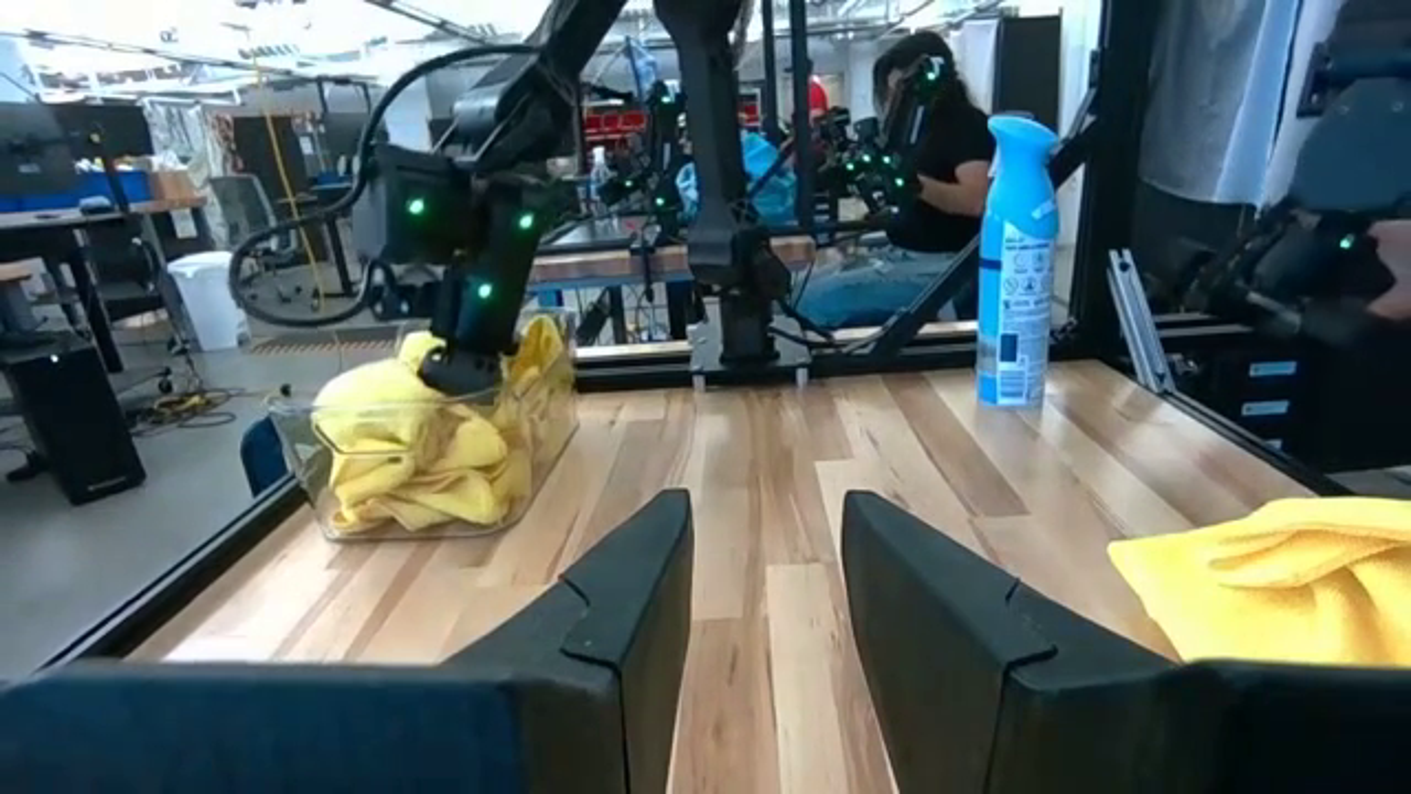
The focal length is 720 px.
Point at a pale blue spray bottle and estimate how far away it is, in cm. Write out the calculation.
Position in the image: (1021, 212)
Opposite edges: (1008, 407), (1026, 121)
Span in pixels = √((1026 − 1008)² + (407 − 121)²) = 287 px
True span ≈ 23.7 cm
Depth = focal length × true span ÷ span in pixels = 720 × 23.7 ÷ 287 = 59.5 cm
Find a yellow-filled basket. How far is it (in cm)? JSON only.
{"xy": [419, 464], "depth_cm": 48.5}
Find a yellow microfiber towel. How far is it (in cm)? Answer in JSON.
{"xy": [1275, 585], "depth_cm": 31.7}
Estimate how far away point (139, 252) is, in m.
3.77
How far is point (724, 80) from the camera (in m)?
0.65
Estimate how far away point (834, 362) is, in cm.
75.5
